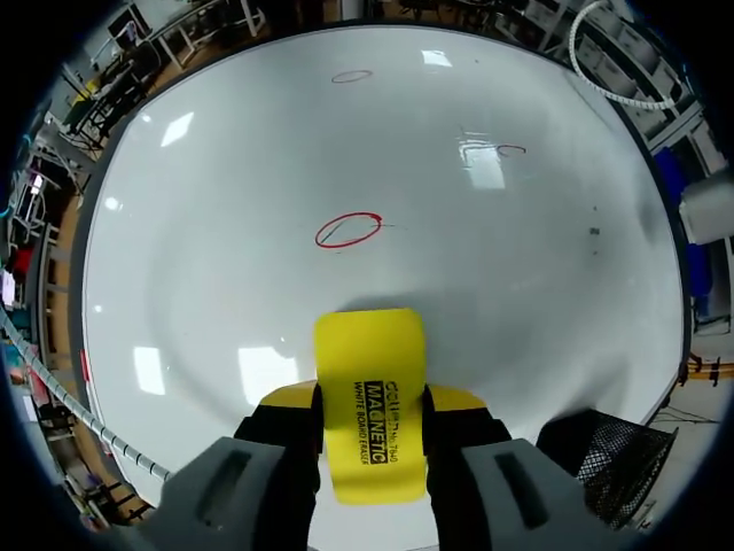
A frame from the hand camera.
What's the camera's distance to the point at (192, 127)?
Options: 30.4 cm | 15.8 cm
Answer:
15.8 cm
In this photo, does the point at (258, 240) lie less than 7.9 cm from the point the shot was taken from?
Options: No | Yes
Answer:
No
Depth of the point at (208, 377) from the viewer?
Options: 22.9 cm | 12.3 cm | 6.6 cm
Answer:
12.3 cm
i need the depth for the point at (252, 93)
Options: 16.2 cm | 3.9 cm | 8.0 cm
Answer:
16.2 cm
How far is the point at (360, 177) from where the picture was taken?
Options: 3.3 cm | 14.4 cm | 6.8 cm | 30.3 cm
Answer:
14.4 cm
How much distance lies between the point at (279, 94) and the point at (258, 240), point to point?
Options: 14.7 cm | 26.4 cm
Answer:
14.7 cm
